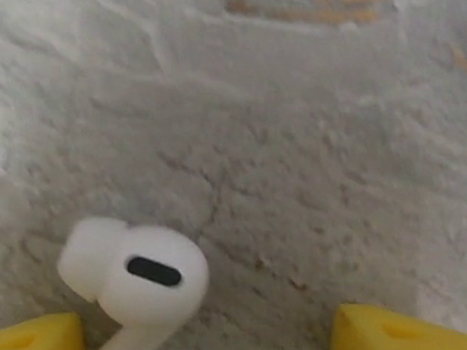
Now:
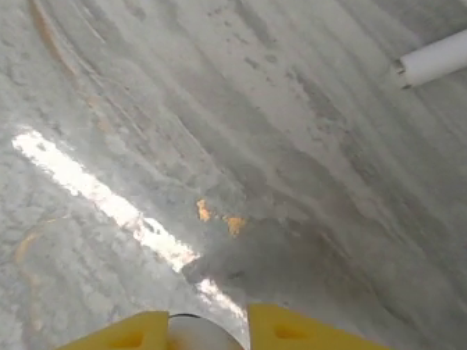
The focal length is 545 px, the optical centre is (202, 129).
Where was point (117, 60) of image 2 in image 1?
out of view
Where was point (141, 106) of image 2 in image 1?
out of view
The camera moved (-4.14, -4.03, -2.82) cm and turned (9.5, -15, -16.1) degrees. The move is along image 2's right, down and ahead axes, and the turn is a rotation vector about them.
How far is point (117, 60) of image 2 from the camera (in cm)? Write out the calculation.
Same point in image 1: out of view, so can't triangulate
Depth by eye ~ 12.3 cm
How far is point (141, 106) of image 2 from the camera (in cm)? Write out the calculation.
Same point in image 1: out of view, so can't triangulate
Depth by eye ~ 12.3 cm
